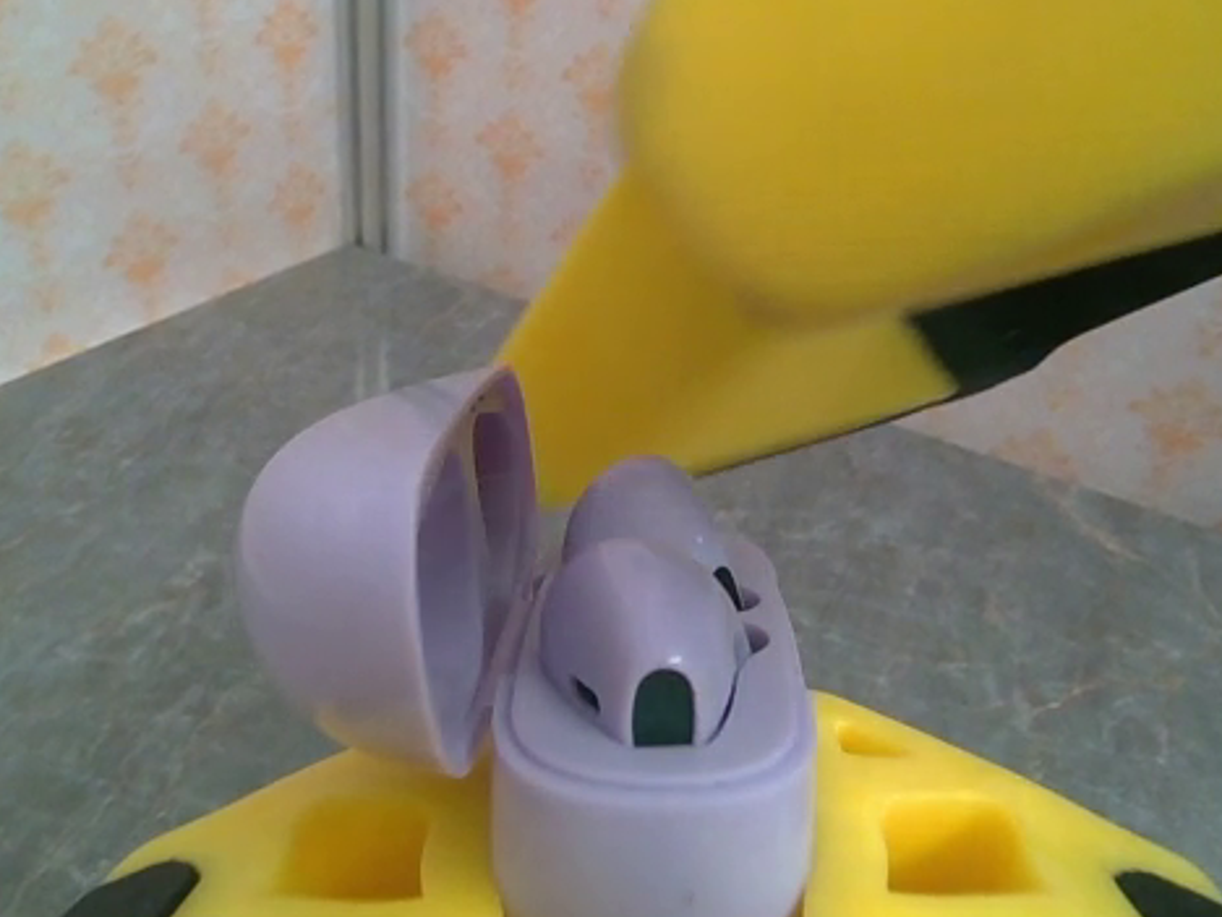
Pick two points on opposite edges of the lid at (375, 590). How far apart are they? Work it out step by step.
True size: about 2.5 cm
Opposite edges: (336, 738), (431, 382)
Size in the image = sqrt((431 - 336)^2 + (738 - 382)^2) = 368 px
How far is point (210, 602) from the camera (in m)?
0.451
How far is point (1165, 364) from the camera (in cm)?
61.7
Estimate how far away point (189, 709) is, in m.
0.399
